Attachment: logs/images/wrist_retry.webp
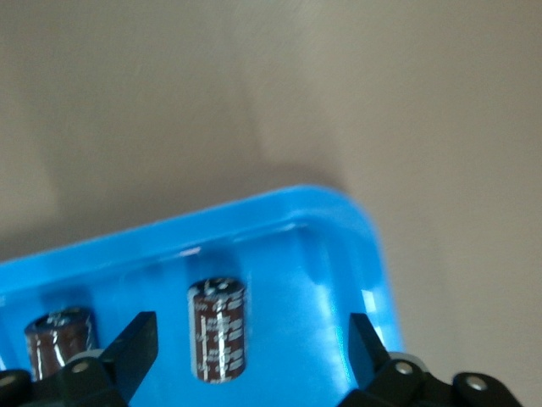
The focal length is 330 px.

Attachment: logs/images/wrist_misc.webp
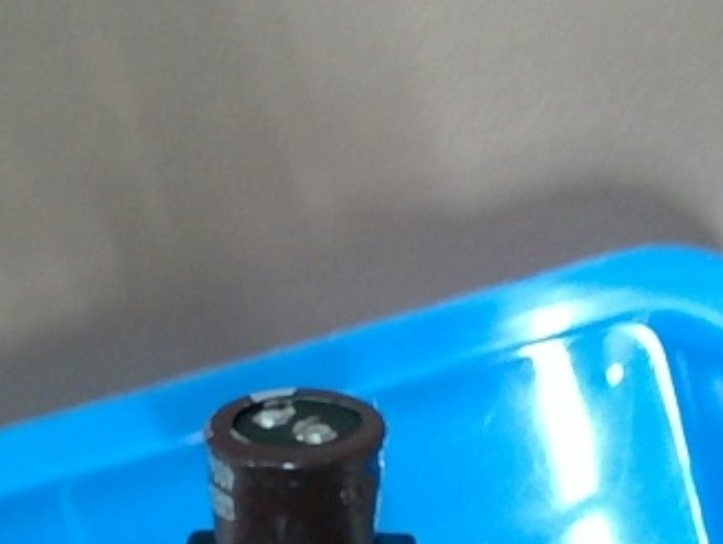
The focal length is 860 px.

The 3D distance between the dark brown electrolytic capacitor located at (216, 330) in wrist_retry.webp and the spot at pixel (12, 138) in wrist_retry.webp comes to 15.2 cm.
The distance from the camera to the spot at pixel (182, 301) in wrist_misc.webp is 21.7 cm.
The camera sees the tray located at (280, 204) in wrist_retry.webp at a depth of 14.8 cm.
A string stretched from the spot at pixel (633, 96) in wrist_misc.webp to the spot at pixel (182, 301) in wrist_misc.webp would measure 12.1 cm.
